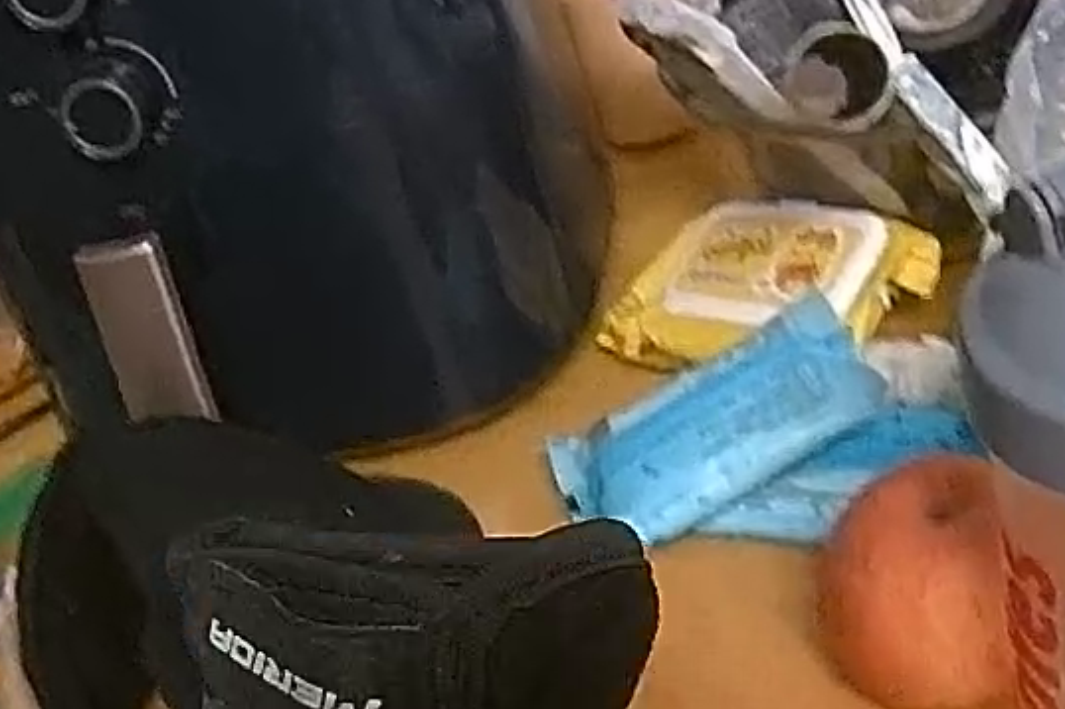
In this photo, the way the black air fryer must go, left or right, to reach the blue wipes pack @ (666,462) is right.
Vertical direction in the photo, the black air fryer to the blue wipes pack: down.
